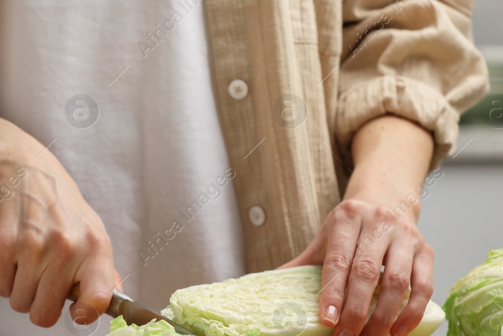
Operator: How far into the scene is the knife, counting from the camera? I need it in mm. Digits only.
Robot: 909
Operator: Can you measure point 268,73 to the knife seen at 136,312? I need it in mm. Digits only.
Robot: 283
Operator: Seen from the camera, which is farther off, point 268,73 or point 418,285?
Robot: point 268,73
Operator: What's the distance to the halved chinese cabbage seen at 275,310 from the camera position? I need it in mm. Digits only.
Robot: 932
Operator: How far is the halved chinese cabbage seen at 275,310 from point 418,285? I need it in mm. Digits only.
Robot: 113
Operator: Estimate the camera's range to point 111,71. I need it in mm. Digits only.
Robot: 1065
Operator: how far is point 111,71 from point 367,241 in real life
I need it in mm. Digits only.
Robot: 289
